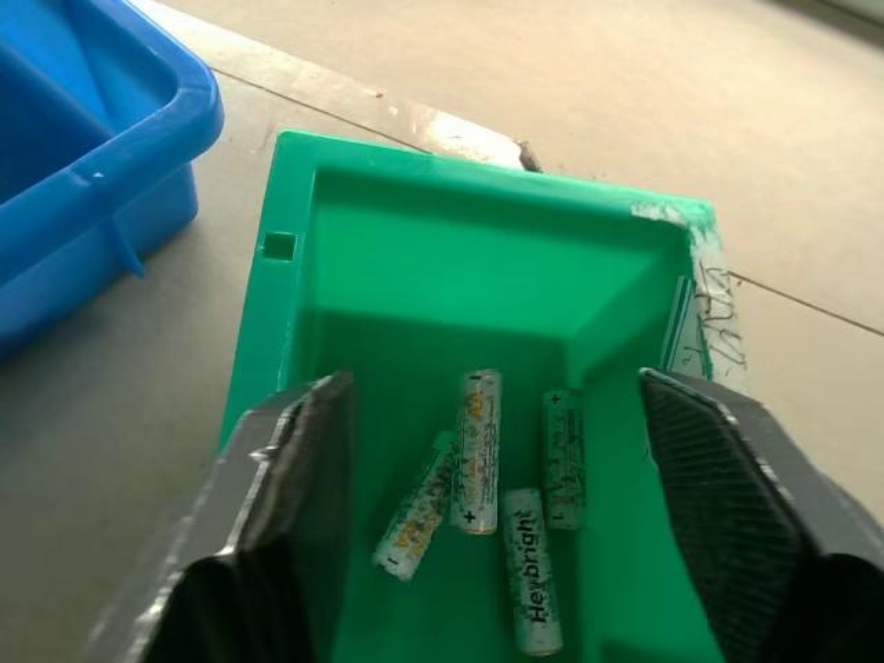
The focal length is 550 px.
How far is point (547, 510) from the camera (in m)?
0.192
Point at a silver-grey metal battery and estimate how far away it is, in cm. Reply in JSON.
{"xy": [562, 404], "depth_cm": 20.3}
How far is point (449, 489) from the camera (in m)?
0.182
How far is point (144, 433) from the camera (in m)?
0.178
